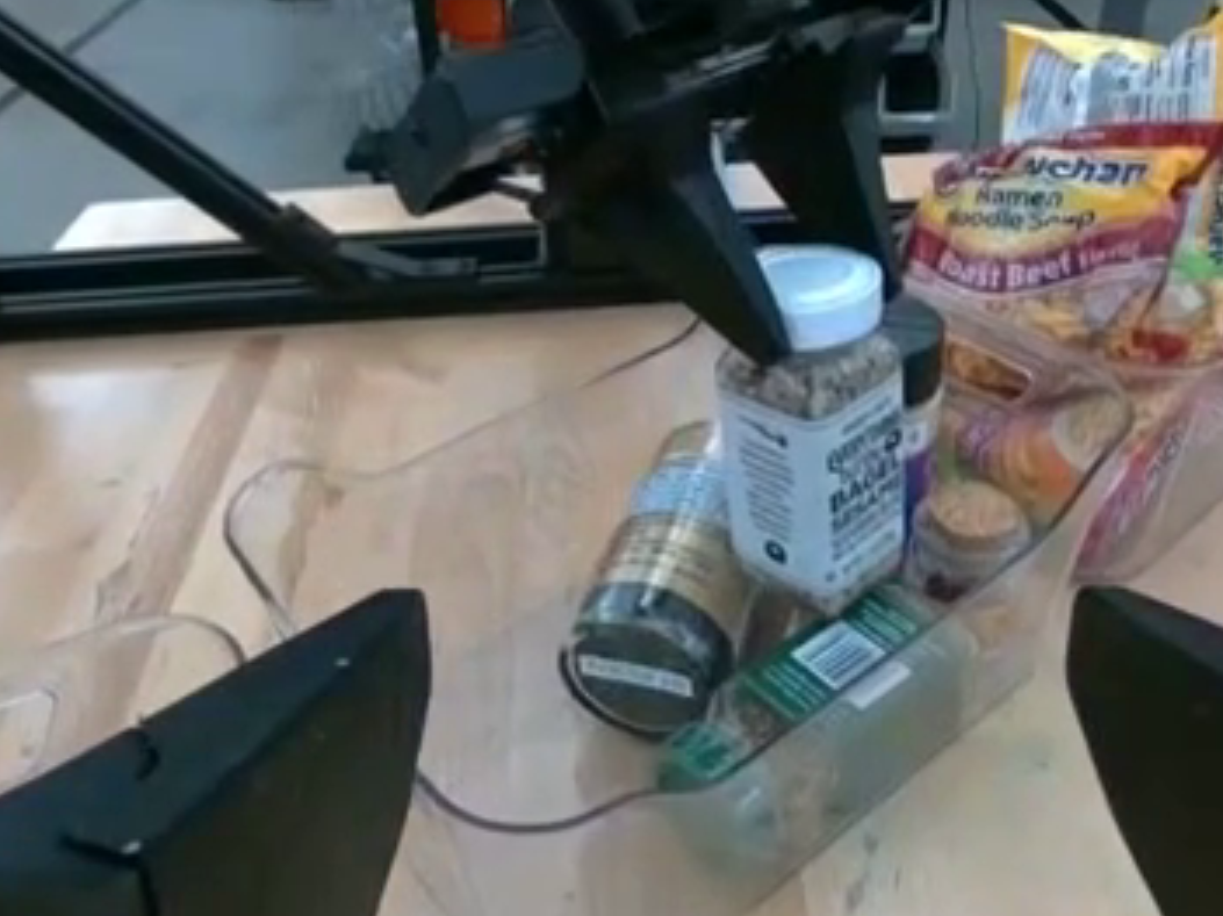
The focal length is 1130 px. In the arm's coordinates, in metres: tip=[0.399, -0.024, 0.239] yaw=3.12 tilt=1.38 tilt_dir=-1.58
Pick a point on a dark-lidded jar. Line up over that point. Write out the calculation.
Dark-lidded jar: pixel (649, 625)
Where the gripper would land: below the image
Error right in the image ≈ -0.018 m
Error up in the image ≈ 0.192 m
Image right, in the arm's axes = (cos(yaw), sin(yaw)) = (cos(3.12), sin(3.12)) = (-1.000, 0.022)
Image up, in the arm's axes = (-sin(yaw), cos(yaw)) = (-0.022, -1.000)
Move = error right × image right + error up × image up = -0.018 × (-1.000, 0.022) + 0.192 × (-0.022, -1.000) = (0.014, -0.192) m
New position = tip + move = (0.399, -0.024) + (0.014, -0.192) = (0.413, -0.216) m
Length of the move = √(0.014² + (-0.192)²) = 0.193 m
Lined up already (within 0.02 m)? 0.193 ≥ 0.02, so no
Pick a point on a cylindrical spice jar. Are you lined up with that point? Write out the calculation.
Cylindrical spice jar: pixel (813, 468)
Where the gripper would land: below the image
Error right in the image ≈ 0.031 m
Error up in the image ≈ 0.184 m
Image right, in the arm's axes = (cos(yaw), sin(yaw)) = (cos(3.12), sin(3.12)) = (-1.000, 0.022)
Image up, in the arm's axes = (-sin(yaw), cos(yaw)) = (-0.022, -1.000)
Move = error right × image right + error up × image up = 0.031 × (-1.000, 0.022) + 0.184 × (-0.022, -1.000) = (-0.035, -0.183) m
New position = tip + move = (0.399, -0.024) + (-0.035, -0.183) = (0.364, -0.207) m
Length of the move = √((-0.035)² + (-0.183)²) = 0.186 m
Lined up (within 0.02 m)? 0.186 ≥ 0.02, so no
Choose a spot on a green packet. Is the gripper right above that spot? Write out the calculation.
Green packet: pixel (803, 673)
Where the gripper would land: below the image
Error right in the image ≈ 0.028 m
Error up in the image ≈ 0.175 m
Image right, in the arm's axes = (cos(yaw), sin(yaw)) = (cos(3.12), sin(3.12)) = (-1.000, 0.022)
Image up, in the arm's axes = (-sin(yaw), cos(yaw)) = (-0.022, -1.000)
Move = error right × image right + error up × image up = 0.028 × (-1.000, 0.022) + 0.175 × (-0.022, -1.000) = (-0.032, -0.174) m
New position = tip + move = (0.399, -0.024) + (-0.032, -0.174) = (0.367, -0.198) m
Length of the move = √((-0.032)² + (-0.174)²) = 0.177 m
Lined up (within 0.02 m)? 0.177 ≥ 0.02, so no
